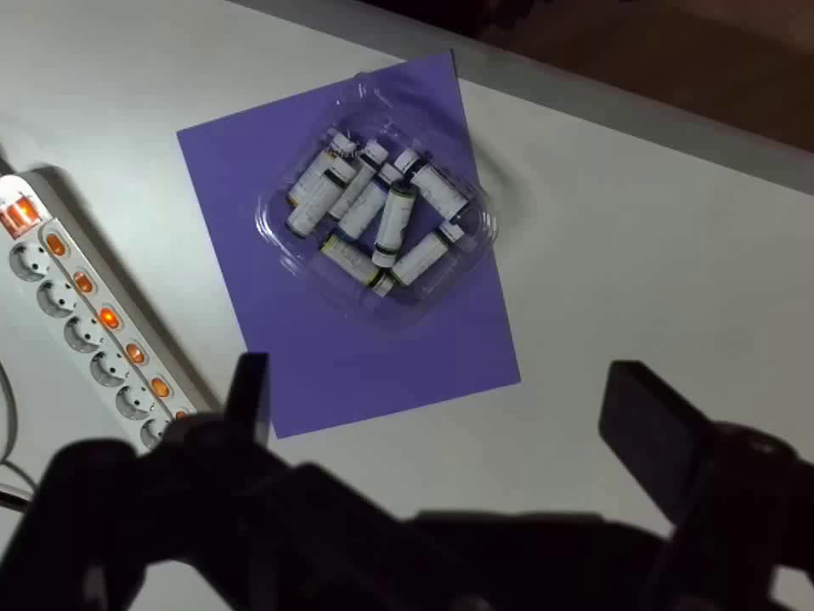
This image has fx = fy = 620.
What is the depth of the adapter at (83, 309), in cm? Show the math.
Actual size ≈ 8.6 cm
Endpoints: (50, 334), (121, 282)
Size in pixels = sqrt((121 - 50)^2 + (334 - 282)^2) = 88 px
Distance = focal length * actual size / size in pixels = 620 * 8.6 / 88 = 60.6 cm
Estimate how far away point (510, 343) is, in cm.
62.2
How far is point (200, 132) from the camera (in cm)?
57.8
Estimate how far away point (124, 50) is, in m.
0.563
